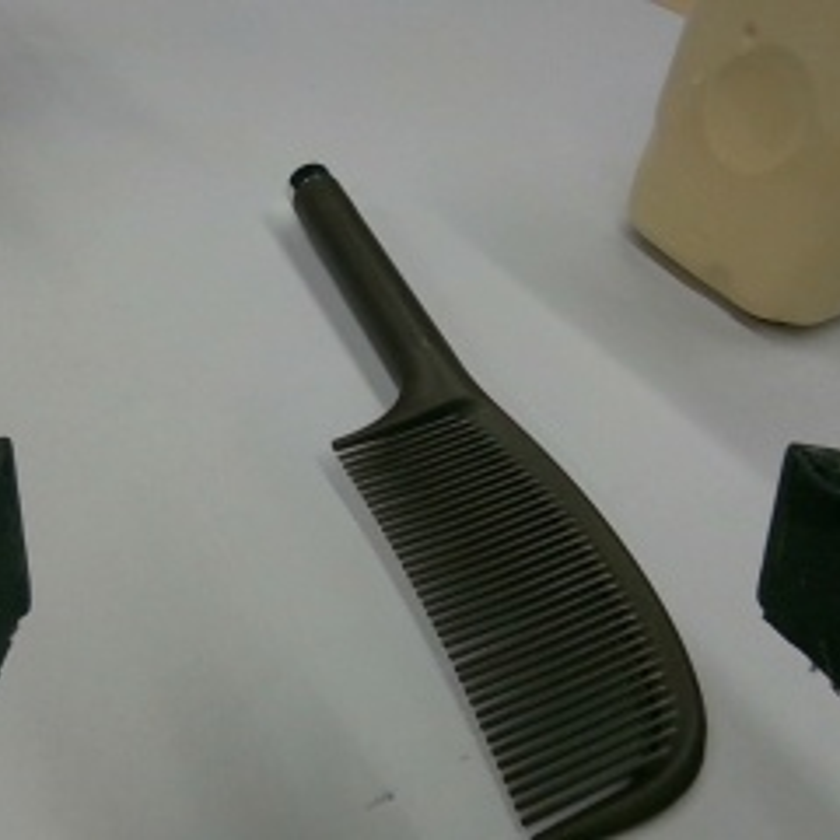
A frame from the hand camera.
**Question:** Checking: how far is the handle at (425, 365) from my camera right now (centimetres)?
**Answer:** 21.3 centimetres

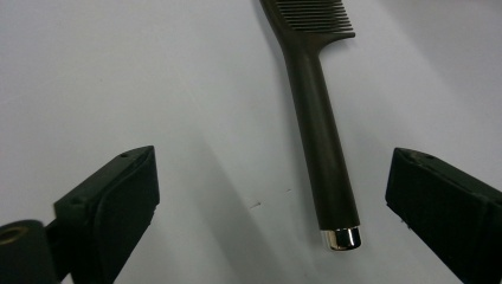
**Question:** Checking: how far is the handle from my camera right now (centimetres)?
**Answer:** 12.7 centimetres

